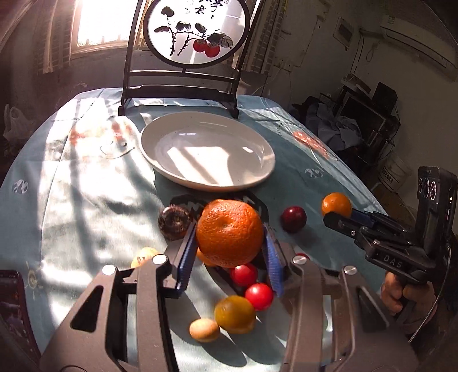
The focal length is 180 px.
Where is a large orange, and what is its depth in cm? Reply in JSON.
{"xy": [229, 234], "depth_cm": 9.6}
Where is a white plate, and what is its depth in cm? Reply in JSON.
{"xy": [205, 151], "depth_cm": 33.3}
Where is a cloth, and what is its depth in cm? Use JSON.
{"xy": [339, 132], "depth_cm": 100.0}
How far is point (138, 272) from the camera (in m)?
0.064
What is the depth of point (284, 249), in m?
0.085
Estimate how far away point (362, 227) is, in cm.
13.2
